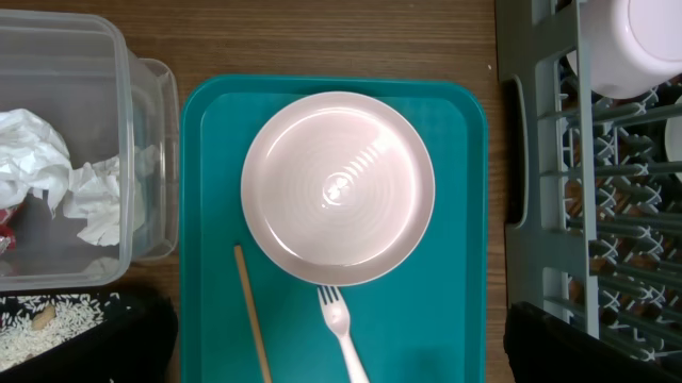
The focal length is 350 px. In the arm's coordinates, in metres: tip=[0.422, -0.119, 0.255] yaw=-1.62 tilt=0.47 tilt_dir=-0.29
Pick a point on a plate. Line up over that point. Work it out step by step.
Plate: at (339, 182)
Going straight down, the gripper lands at: (309, 226)
Gap right in the image ≈ 0.029 m
Gap up in the image ≈ 0.044 m
Image right, in the arm's axes = (cos(yaw), sin(yaw)) = (cos(-1.62), sin(-1.62)) = (-0.049, -0.999)
Image up, in the arm's axes = (-sin(yaw), cos(yaw)) = (0.999, -0.049)
Move = gap right * image right + gap up * image up = 0.029 * (-0.049, -0.999) + 0.044 * (0.999, -0.049) = (0.043, -0.031) m
Target = tip + move = (0.422, -0.119) + (0.043, -0.031) = (0.465, -0.150) m
Length of the move = sqrt(0.043^2 + (-0.031)^2) = 0.053 m
Lined up to begin with (within 0.02 m)? 0.053 >= 0.02, so no
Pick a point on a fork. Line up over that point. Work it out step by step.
Fork: at (333, 303)
Going straight down, the gripper lands at: (309, 226)
Gap right in the image ≈ 0.024 m
Gap up in the image ≈ -0.077 m
Image right, in the arm's axes = (cos(yaw), sin(yaw)) = (cos(-1.62), sin(-1.62)) = (-0.049, -0.999)
Image up, in the arm's axes = (-sin(yaw), cos(yaw)) = (0.999, -0.049)
Move = gap right * image right + gap up * image up = 0.024 * (-0.049, -0.999) + (-0.077) * (0.999, -0.049) = (-0.078, -0.020) m
Target = tip + move = (0.422, -0.119) + (-0.078, -0.020) = (0.344, -0.139) m
Length of the move = sqrt((-0.078)^2 + (-0.020)^2) = 0.081 m
Lined up to begin with (within 0.02 m)? 0.081 >= 0.02, so no
